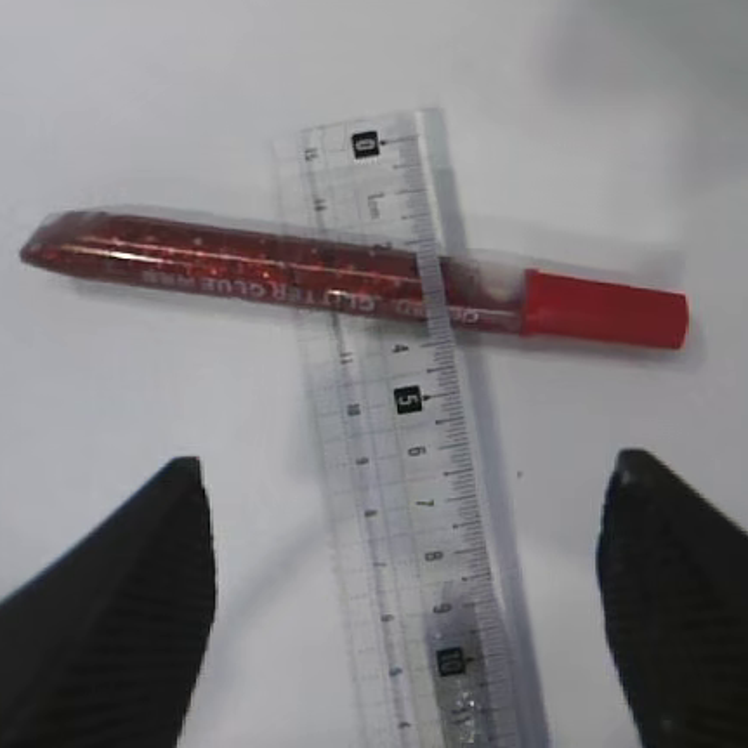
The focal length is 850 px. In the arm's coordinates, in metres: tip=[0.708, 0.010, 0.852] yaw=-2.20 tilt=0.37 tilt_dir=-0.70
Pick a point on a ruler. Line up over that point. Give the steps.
Ruler: at (439, 682)
Going straight down, the gripper lands at: (391, 414)
Offset right in the picture ≈ 0.009 m
Offset up in the picture ≈ -0.054 m
Picture right, in the arm's axes = (cos(yaw), sin(yaw)) = (cos(-2.20), sin(-2.20)) = (-0.589, -0.808)
Picture up, in the arm's axes = (-sin(yaw), cos(yaw)) = (0.808, -0.589)
Move = offset right × picture right + offset up × picture up = 0.009 × (-0.589, -0.808) + (-0.054) × (0.808, -0.589) = (-0.049, 0.025) m
New position = tip + move = (0.708, 0.010) + (-0.049, 0.025) = (0.659, 0.035) m
Distance to move = √((-0.049)² + 0.025²) = 0.055 m
Lined up to begin with (within 0.02 m)? 0.055 ≥ 0.02, so no
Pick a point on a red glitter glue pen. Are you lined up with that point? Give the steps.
Red glitter glue pen: at (101, 245)
Going straight down, the gripper lands at: (391, 414)
Offset right in the picture ≈ -0.056 m
Offset up in the picture ≈ 0.033 m
Picture right, in the arm's axes = (cos(yaw), sin(yaw)) = (cos(-2.20), sin(-2.20)) = (-0.589, -0.808)
Picture up, in the arm's axes = (-sin(yaw), cos(yaw)) = (0.808, -0.589)
Move = offset right × picture right + offset up × picture up = -0.056 × (-0.589, -0.808) + 0.033 × (0.808, -0.589) = (0.060, 0.026) m
New position = tip + move = (0.708, 0.010) + (0.060, 0.026) = (0.768, 0.036) m
Distance to move = √(0.060² + 0.026²) = 0.065 m
Lined up (within 0.02 m)? 0.065 ≥ 0.02, so no
